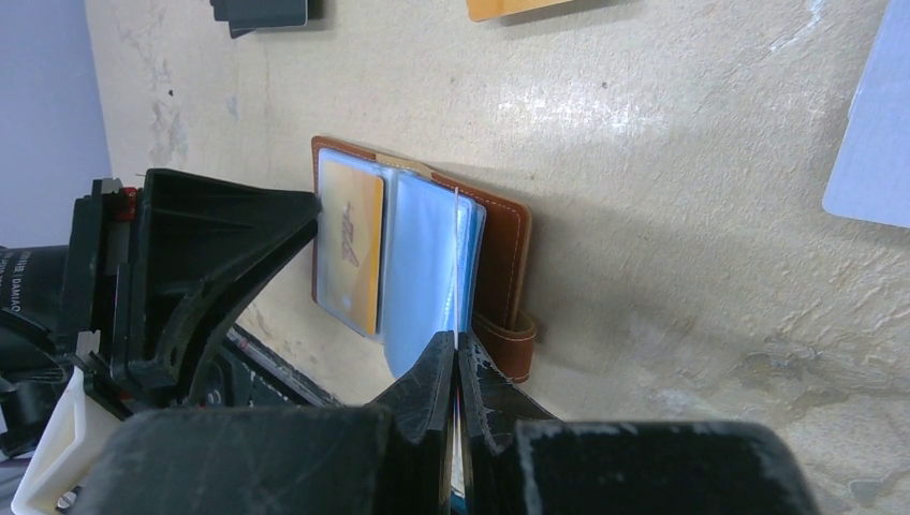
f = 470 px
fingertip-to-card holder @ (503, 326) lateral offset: Right by 1.8 centimetres.
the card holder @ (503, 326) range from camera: 18.6 centimetres.
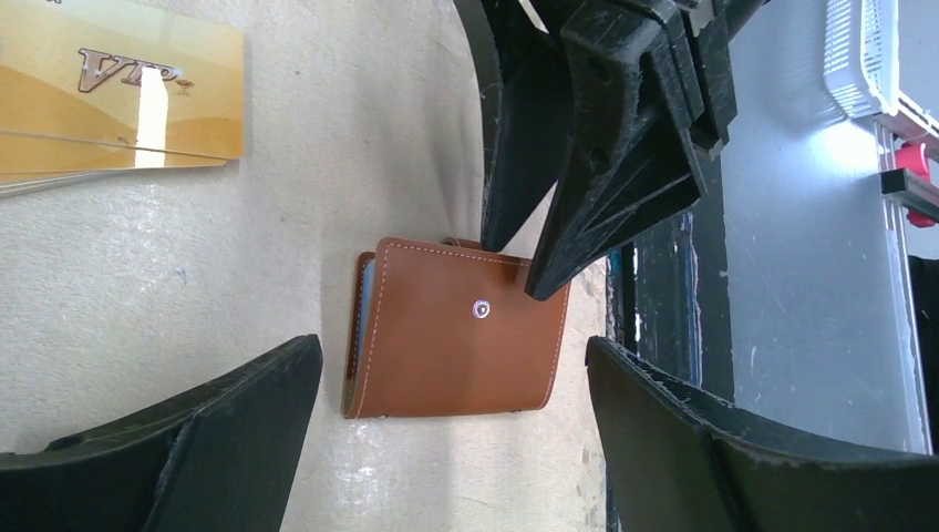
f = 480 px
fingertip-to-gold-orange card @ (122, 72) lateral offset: Left by 11.7 centimetres.
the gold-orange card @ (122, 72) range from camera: 16.6 centimetres.
